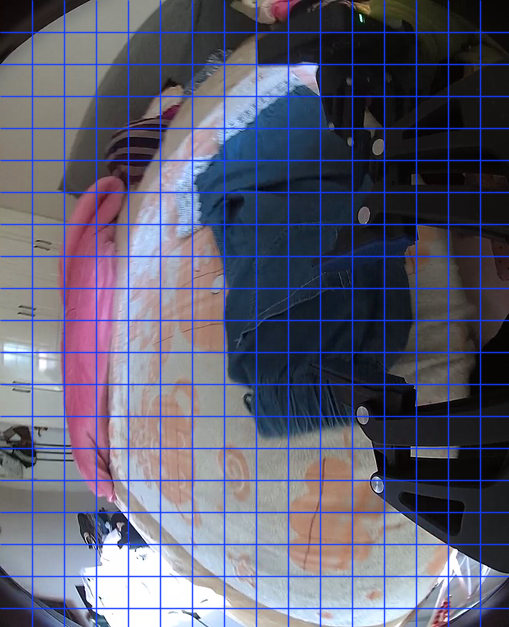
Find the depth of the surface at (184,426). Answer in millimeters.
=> 316 millimetres
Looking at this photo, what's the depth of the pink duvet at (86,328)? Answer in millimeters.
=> 711 millimetres
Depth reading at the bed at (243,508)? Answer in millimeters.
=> 214 millimetres
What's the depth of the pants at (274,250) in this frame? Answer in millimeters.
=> 218 millimetres
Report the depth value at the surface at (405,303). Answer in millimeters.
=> 140 millimetres
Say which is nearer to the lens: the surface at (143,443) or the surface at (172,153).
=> the surface at (143,443)
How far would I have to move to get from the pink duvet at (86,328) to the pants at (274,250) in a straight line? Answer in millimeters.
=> 813 millimetres
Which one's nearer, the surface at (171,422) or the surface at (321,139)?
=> the surface at (321,139)
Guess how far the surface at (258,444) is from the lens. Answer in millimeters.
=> 220 millimetres
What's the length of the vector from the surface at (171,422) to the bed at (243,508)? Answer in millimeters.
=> 187 millimetres
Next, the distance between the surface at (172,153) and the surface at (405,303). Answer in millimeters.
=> 850 millimetres
